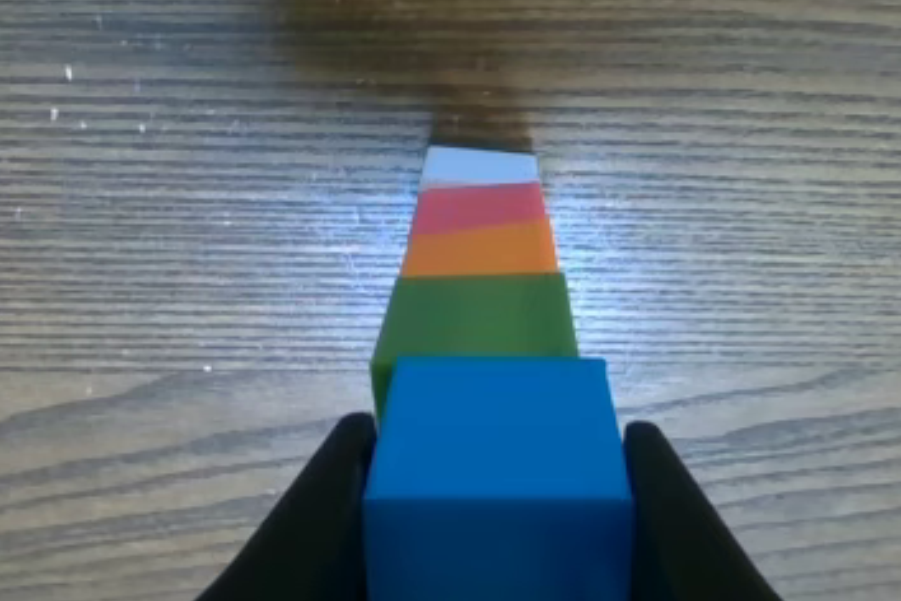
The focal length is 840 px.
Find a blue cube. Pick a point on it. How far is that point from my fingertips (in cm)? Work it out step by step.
Where the fingertips would meet: at (497, 469), depth ≈ 9.9 cm
Blue cube: at (495, 495), depth ≈ 7.7 cm
Forward = object depth − fingertip depth = 7.7 − 9.9 = -2.2 cm
Right of the fingertips ≈ 0.0 cm
Down from the fingertips ≈ -0.4 cm
Distance = √(forward² + right² + down²) = √((-2.2)² + 0.0² + (-0.4)²) = 2.2 cm
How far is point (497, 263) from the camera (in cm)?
13.4
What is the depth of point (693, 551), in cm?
7.1
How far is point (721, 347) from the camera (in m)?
0.22
